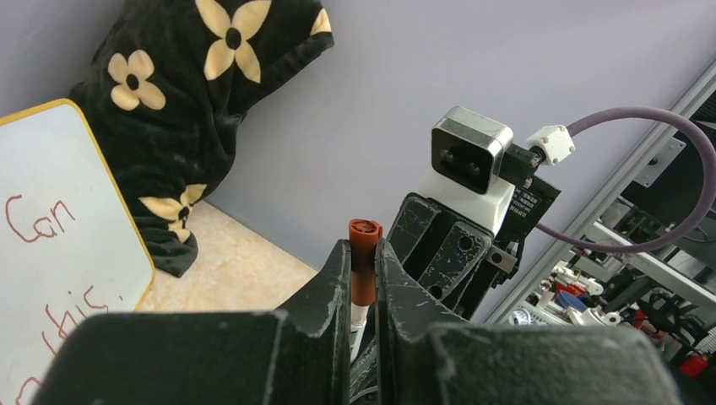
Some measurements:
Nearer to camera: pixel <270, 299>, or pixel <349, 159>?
pixel <270, 299>

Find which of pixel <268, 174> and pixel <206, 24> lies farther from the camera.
pixel <268, 174>

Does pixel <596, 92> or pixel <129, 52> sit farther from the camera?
pixel <596, 92>

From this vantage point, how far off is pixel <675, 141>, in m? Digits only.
0.788

